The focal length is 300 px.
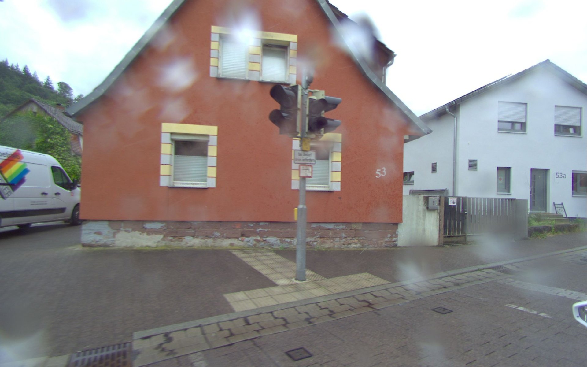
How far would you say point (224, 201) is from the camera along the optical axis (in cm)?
711

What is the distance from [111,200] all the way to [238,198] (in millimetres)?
2792

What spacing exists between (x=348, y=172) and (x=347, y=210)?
94cm

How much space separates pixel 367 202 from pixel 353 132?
1.74 m

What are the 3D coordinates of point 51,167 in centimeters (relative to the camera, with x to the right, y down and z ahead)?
(-798, -56, 983)

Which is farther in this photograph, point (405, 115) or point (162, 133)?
point (405, 115)

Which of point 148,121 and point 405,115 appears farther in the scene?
point 405,115

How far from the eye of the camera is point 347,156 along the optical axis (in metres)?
7.61

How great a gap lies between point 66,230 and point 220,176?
5726 millimetres

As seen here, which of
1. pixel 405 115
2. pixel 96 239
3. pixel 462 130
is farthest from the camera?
pixel 462 130

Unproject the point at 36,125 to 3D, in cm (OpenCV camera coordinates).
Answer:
(-2489, -556, 2892)

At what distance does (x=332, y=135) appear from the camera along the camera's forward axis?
24.7 ft

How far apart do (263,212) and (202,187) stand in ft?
5.10

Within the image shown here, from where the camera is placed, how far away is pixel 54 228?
9243mm

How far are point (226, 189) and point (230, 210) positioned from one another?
0.49 m

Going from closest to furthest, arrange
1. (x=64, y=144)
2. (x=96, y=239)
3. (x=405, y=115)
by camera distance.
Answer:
1. (x=96, y=239)
2. (x=405, y=115)
3. (x=64, y=144)

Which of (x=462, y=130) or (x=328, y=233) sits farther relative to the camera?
(x=462, y=130)

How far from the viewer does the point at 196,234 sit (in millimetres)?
7032

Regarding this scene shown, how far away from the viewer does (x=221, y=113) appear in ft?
23.2

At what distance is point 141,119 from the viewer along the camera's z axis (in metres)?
6.75

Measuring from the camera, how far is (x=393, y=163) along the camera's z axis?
25.7 feet

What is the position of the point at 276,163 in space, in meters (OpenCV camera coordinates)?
(-0.46, -0.53, 7.29)

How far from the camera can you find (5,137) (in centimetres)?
2856
